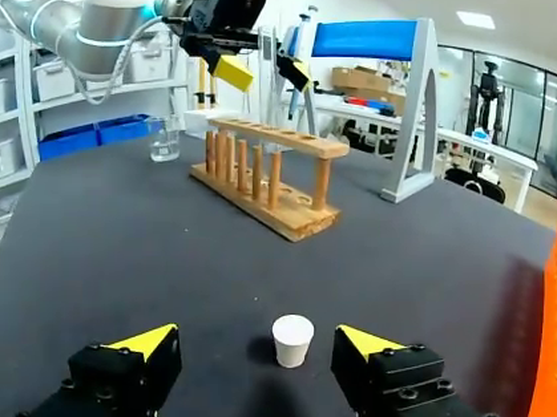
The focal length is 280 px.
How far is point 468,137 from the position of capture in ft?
5.431

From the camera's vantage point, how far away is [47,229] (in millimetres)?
251

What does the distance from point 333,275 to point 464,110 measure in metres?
6.144

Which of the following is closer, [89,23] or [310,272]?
[310,272]

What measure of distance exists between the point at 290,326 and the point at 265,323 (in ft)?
0.119

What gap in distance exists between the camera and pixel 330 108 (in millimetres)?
2207

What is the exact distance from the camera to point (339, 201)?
0.352 m

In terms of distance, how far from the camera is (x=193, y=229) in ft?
0.893

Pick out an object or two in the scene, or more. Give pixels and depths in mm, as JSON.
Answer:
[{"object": "desk", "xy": [160, 226], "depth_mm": 273}, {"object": "stopper", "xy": [294, 340], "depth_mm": 126}]

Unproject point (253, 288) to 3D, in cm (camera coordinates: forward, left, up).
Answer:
(19.6, 1.8, -5.8)

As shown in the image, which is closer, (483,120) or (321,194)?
(321,194)

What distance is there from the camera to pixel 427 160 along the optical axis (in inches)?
17.25

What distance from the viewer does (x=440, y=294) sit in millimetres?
191

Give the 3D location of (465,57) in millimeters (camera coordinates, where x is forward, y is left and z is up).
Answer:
(4159, -3861, 3139)

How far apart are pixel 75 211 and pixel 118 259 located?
0.153 meters

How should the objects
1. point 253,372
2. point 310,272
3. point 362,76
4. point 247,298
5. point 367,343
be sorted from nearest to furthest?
1. point 367,343
2. point 253,372
3. point 247,298
4. point 310,272
5. point 362,76

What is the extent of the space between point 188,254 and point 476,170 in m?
3.329

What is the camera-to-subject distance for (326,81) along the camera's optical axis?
10.997ft
